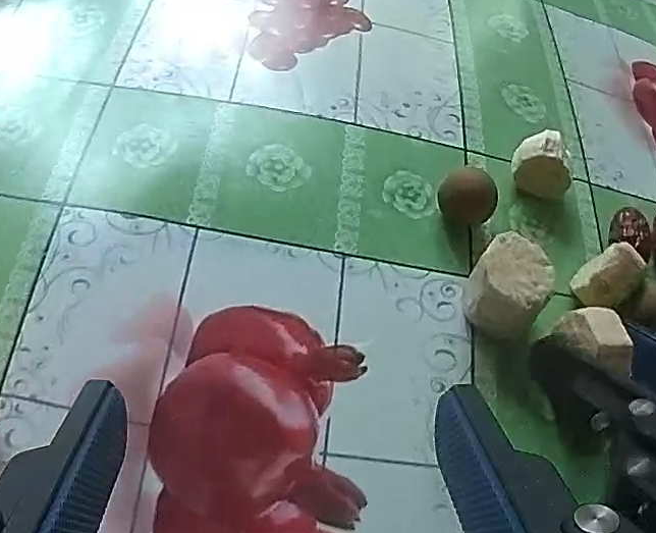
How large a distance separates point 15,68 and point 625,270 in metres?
0.25

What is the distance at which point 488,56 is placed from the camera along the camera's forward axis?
0.29 metres

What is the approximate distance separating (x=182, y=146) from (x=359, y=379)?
104 mm

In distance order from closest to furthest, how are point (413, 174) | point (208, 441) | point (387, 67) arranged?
point (208, 441)
point (413, 174)
point (387, 67)

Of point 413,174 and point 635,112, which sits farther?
point 635,112

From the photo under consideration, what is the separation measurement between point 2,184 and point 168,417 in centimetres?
10.2

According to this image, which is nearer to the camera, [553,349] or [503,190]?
[553,349]

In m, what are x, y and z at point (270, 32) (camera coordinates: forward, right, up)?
(0.262, -0.024, 0.103)

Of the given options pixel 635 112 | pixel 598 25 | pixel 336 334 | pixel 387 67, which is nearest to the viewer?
pixel 336 334

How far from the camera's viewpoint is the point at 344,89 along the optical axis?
25.3 centimetres

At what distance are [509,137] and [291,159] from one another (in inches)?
3.94

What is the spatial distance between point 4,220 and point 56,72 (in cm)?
7.3

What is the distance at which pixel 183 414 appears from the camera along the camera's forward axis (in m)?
0.17

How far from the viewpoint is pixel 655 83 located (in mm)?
321

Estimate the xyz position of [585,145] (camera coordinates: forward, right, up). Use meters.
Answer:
(0.274, 0.121, 0.056)

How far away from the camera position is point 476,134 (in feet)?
0.85

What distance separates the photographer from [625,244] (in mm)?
212

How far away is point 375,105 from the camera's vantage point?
25.2cm

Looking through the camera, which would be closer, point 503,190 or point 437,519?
point 437,519

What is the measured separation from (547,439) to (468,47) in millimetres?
189

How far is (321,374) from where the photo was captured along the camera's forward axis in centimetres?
18.9

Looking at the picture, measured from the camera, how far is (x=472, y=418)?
108 mm

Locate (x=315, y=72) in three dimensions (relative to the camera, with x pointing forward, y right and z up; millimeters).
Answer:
(255, -5, 81)
